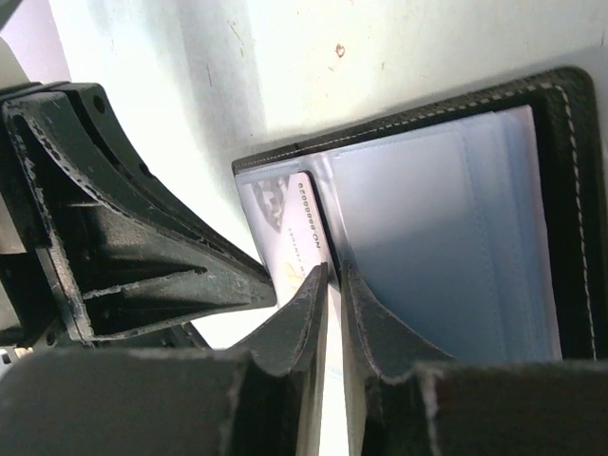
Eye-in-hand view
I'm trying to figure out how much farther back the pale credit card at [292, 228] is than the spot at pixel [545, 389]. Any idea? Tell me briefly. 13.2 centimeters, approximately.
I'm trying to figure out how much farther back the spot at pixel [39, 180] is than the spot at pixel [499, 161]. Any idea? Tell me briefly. 6.8 centimeters, approximately.
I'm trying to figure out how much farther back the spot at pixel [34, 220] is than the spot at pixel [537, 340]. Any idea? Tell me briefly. 6.6 centimeters, approximately.
